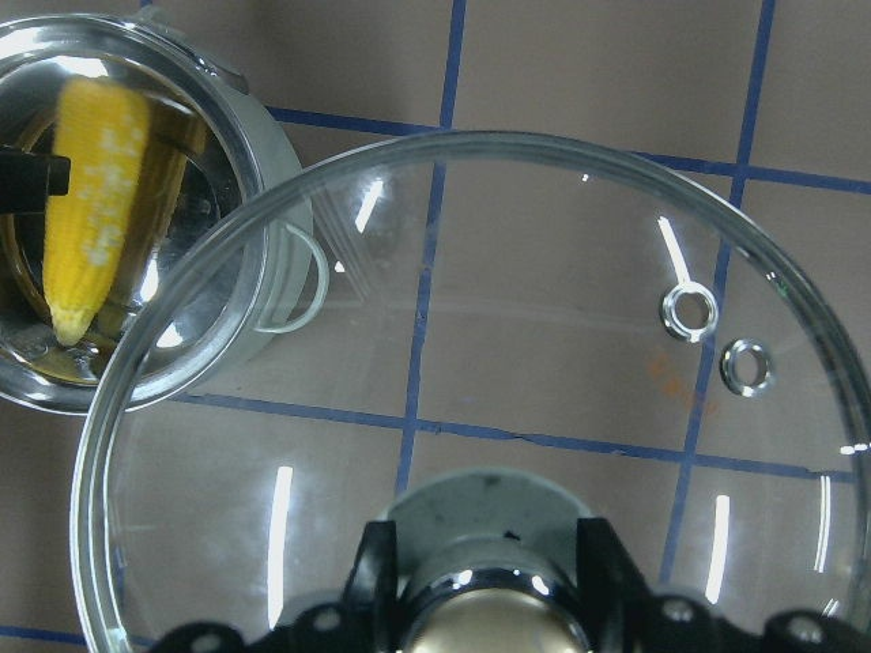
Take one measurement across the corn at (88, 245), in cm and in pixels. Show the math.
Actual size ≈ 17.4 cm
Edge pixels: (78, 341), (107, 81)
Apparent size = √((107 - 78)² + (341 - 81)²) = 262 px
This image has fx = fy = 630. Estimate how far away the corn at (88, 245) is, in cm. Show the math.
Depth = focal length × actual size / apparent size = 630 × 17.4 / 262 = 41.8 cm
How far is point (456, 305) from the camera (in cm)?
51.3
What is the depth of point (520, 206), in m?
0.500
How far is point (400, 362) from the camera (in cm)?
52.1
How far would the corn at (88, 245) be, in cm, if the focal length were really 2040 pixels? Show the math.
Depth = focal length × actual size / apparent size = 2040 × 17.4 / 262 = 135.5 cm
